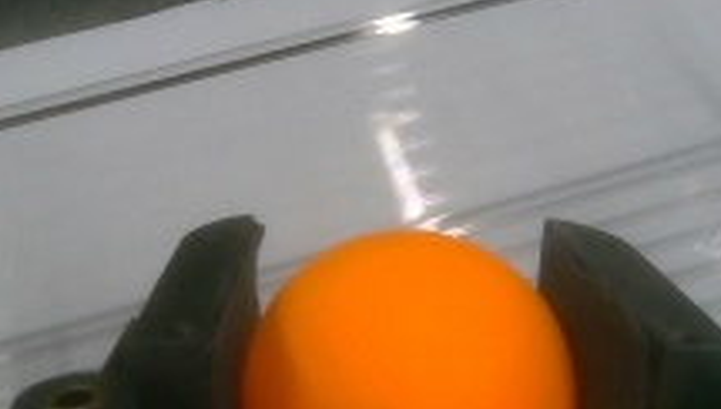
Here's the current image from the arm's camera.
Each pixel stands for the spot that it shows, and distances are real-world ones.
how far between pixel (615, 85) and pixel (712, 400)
Somewhere around 6.5 inches.
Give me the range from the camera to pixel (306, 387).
Estimated at 3.2 inches.
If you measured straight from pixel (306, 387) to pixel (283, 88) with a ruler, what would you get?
Around 6.2 inches, point to point.
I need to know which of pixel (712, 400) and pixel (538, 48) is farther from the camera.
Pixel (538, 48) is deeper.
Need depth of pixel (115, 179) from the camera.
Maybe 8.2 inches.
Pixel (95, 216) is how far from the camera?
About 7.9 inches from the camera.
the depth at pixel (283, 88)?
Roughly 8.9 inches from the viewpoint.
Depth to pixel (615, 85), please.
It's about 8.7 inches away.
